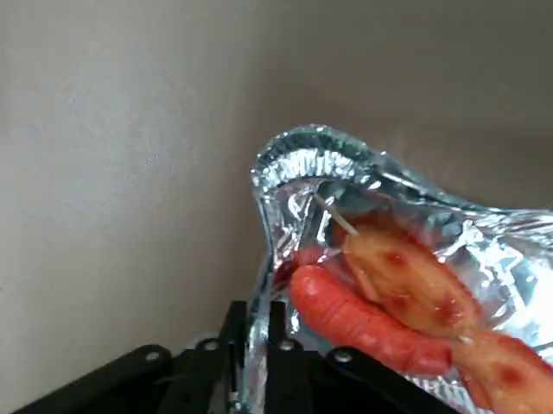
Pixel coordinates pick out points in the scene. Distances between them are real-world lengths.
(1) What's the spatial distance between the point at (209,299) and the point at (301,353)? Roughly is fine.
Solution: 4in
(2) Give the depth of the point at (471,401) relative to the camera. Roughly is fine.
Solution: 5in
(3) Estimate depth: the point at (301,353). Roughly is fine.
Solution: 4in
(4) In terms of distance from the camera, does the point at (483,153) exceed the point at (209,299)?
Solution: nope
